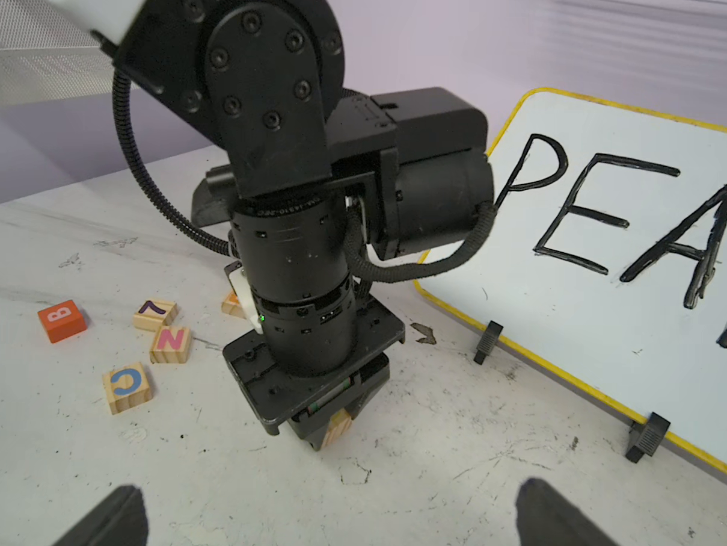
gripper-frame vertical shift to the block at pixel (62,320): Down: 10.9 centimetres.
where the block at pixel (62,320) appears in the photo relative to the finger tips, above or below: Above.
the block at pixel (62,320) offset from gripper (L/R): Left: 23.9 centimetres.
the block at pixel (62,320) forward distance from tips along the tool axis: 24.2 centimetres.
